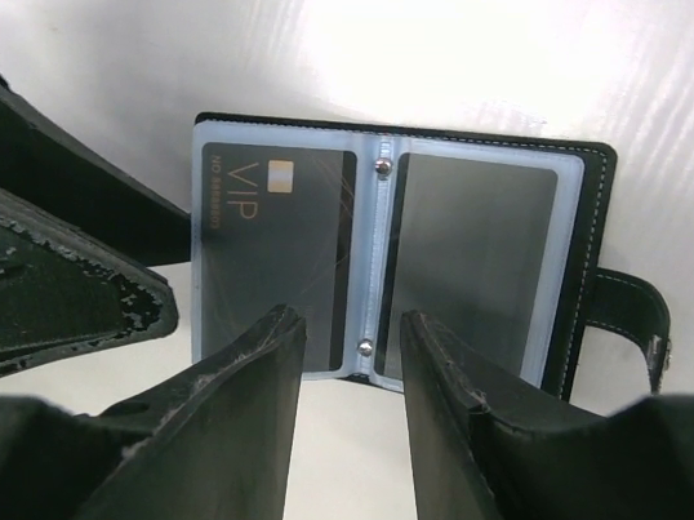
real distance the spot at pixel [563, 432] to the open card holder at [382, 262]: 5.8 inches
depth reading for the open card holder at [382, 262]: 7.4 inches
camera-to-spot at pixel [690, 14] distance: 5.9 inches
the spot at pixel [560, 363] depth value: 7.0 inches
depth order the spot at pixel [41, 328] vs the spot at pixel [72, 103] - farther: the spot at pixel [72, 103]
